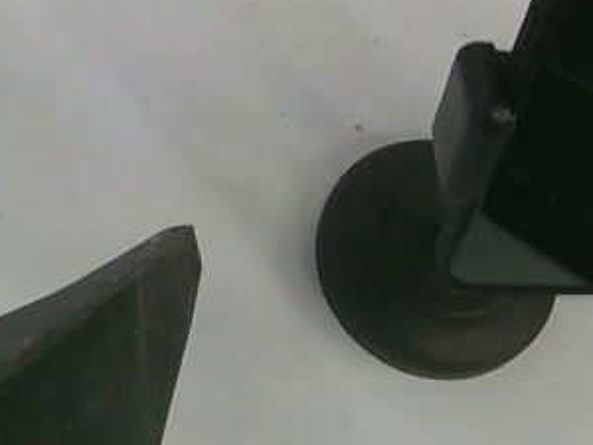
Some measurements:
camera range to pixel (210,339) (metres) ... 0.33
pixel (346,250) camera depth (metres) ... 0.34
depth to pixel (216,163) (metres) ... 0.36
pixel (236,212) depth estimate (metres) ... 0.35
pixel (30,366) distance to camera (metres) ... 0.09
